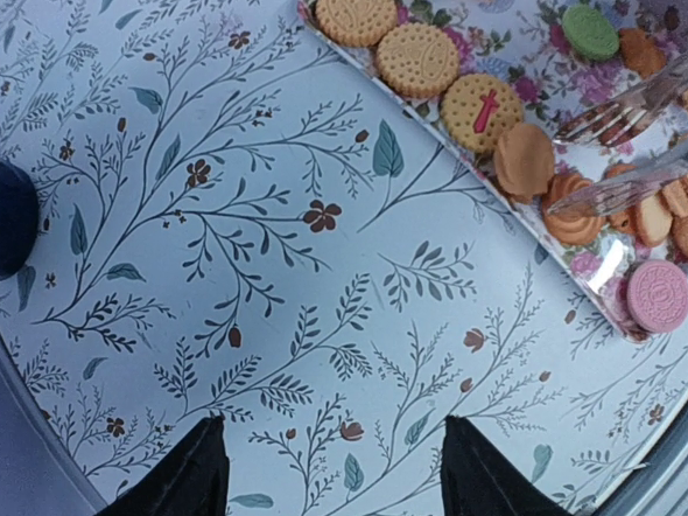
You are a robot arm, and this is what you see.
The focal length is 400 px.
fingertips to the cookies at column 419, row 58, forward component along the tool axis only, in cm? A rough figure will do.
The cookies at column 419, row 58 is 16 centimeters ahead.

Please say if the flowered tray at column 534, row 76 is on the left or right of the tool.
Right, I think.

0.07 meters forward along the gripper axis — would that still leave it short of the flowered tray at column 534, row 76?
yes

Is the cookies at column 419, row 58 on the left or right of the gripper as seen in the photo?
Right, that's it.

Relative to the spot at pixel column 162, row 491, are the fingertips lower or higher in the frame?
In the frame, the fingertips appear higher than the spot at pixel column 162, row 491.

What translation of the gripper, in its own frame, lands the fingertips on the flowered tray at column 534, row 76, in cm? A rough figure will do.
Shift 12 centimeters to the right, 9 centimeters up and 17 centimeters forward.

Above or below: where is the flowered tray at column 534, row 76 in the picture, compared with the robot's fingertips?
The flowered tray at column 534, row 76 appears above the robot's fingertips in the picture.

